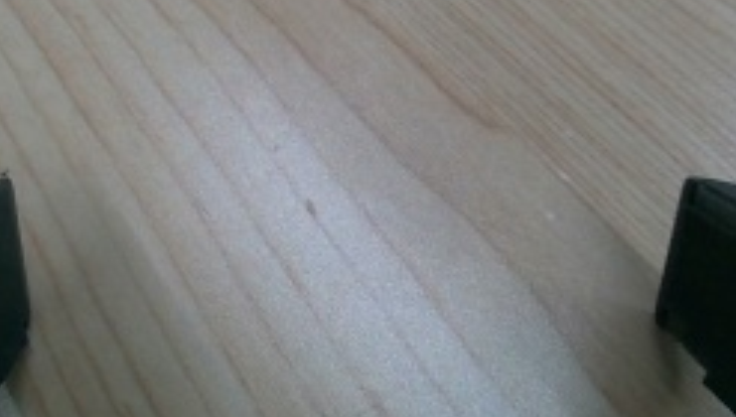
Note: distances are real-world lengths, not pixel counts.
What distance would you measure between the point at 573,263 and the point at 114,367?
0.070 meters

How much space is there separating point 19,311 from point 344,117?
58 millimetres

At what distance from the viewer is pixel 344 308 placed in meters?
0.097

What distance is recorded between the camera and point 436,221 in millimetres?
104

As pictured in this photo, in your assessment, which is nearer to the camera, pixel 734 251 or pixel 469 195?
pixel 734 251

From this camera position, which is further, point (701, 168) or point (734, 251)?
point (701, 168)

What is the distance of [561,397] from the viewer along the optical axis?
9.6 centimetres

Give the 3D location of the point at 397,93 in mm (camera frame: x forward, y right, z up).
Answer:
(112, 5, 20)

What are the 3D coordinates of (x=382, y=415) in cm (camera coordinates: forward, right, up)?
(9.2, 0.2, -2.8)

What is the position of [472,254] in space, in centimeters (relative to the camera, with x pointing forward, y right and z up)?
(10.2, 1.5, -0.7)

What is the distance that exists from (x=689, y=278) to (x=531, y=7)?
0.196ft

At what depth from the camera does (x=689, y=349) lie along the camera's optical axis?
0.315 ft

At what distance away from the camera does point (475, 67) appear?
11.6cm

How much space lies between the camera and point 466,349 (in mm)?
97

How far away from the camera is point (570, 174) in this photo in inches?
4.31

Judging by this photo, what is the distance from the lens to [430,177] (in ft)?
0.349

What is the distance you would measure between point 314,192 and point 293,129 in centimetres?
1.2

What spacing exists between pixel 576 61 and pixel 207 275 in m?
0.074

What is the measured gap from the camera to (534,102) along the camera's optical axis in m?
0.114

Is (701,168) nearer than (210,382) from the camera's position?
No
